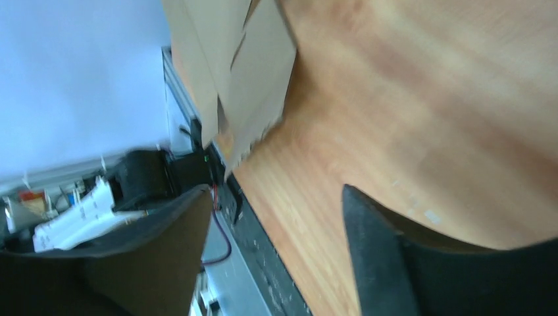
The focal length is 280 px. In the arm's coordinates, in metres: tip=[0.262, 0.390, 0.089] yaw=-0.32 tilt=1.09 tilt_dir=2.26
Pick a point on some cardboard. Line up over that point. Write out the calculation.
Cardboard: pixel (233, 43)
Where the gripper would land: (364, 161)
Offset right in the image ~ -0.191 m
Offset up in the image ~ 0.073 m
Image right, in the arm's axes = (cos(yaw), sin(yaw)) = (cos(-0.32), sin(-0.32)) = (0.949, -0.315)
Image up, in the arm's axes = (-sin(yaw), cos(yaw)) = (0.315, 0.949)
Move = offset right * image right + offset up * image up = -0.191 * (0.949, -0.315) + 0.073 * (0.315, 0.949) = (-0.158, 0.129) m
Goal = tip + move = (0.262, 0.390) + (-0.158, 0.129) = (0.104, 0.519) m
Length of the move = sqrt((-0.158)**2 + 0.129**2) = 0.204 m
Lined up to begin with (within 0.02 m)? 0.204 >= 0.02, so no
